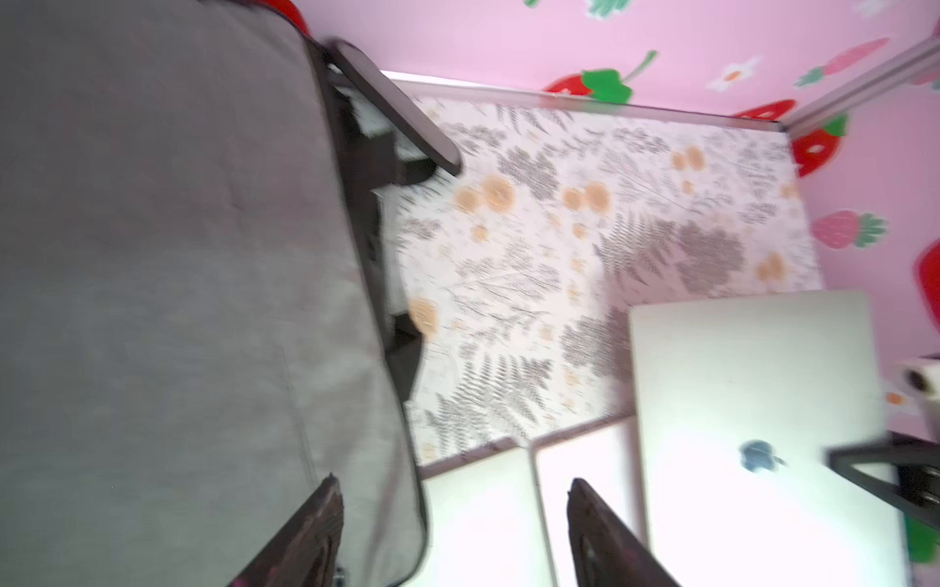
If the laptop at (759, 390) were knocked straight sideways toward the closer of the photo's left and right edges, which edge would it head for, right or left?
right
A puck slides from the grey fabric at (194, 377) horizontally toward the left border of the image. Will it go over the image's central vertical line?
no
